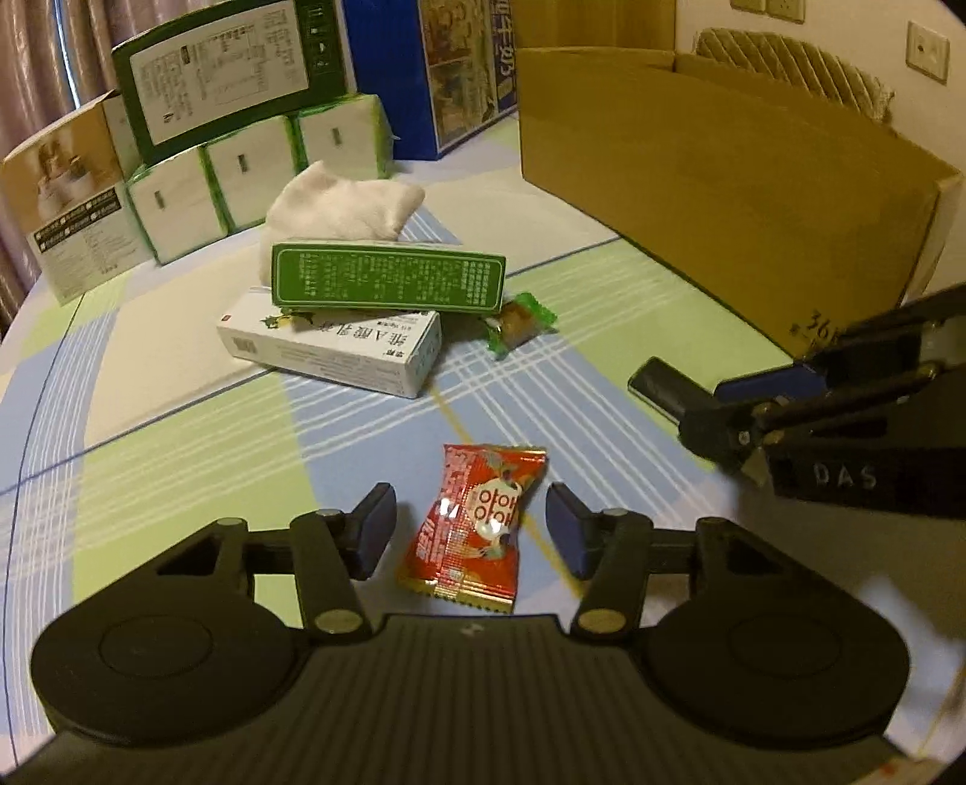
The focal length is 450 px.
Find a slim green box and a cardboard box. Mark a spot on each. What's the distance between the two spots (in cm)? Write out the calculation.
Slim green box: at (313, 273), depth ≈ 19.7 cm
Cardboard box: at (384, 352), depth ≈ 20.2 cm
Gap in the image plane ≈ 5.0 cm
Depth gap = 20.2 − 19.7 = 0.5 cm
Straight-line distance = √(gap in the image plane² + depth gap²) = √(5.0² + 0.5²) = 5.0 cm
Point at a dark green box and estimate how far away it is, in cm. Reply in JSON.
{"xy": [226, 66], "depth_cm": 26.9}
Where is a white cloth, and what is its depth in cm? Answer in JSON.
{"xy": [320, 205], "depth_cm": 24.8}
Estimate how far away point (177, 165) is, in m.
0.30
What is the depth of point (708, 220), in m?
0.23
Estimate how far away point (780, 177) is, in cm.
16.8
